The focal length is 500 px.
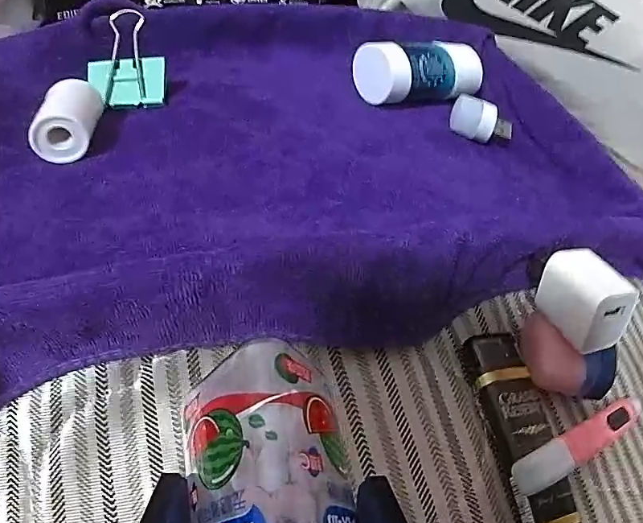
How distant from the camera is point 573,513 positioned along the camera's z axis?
0.133 metres

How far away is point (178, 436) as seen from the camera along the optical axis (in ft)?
0.450

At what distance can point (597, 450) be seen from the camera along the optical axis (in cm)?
13.5

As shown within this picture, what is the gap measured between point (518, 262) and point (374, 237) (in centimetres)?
6.3

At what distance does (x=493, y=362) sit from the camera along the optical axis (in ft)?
0.544

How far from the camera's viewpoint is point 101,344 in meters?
0.140

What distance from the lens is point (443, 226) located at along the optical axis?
0.527ft

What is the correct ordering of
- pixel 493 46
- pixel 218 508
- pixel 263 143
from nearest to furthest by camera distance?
pixel 218 508 → pixel 263 143 → pixel 493 46

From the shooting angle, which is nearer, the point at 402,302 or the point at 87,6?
the point at 402,302

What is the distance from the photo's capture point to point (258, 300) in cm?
14.6

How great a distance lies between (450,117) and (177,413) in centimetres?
21.4

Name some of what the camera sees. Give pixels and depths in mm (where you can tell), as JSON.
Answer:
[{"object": "white charger", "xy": [587, 299], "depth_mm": 152}, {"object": "white roll", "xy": [64, 126], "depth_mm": 190}, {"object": "pink lighter", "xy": [579, 448], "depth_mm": 129}, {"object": "dark box", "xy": [526, 440]}, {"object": "blue-and-white tube", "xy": [418, 70], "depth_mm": 258}, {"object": "green binder clip", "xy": [129, 78], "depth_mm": 233}]

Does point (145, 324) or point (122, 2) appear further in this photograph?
point (122, 2)

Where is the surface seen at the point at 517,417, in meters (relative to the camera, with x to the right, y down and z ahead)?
(0.068, 0.050, 0.153)

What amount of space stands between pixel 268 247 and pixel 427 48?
19.1cm

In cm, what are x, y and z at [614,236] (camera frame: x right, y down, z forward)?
(12.9, -1.7, 19.1)

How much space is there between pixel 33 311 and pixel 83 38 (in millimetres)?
196

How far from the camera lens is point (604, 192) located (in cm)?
23.3
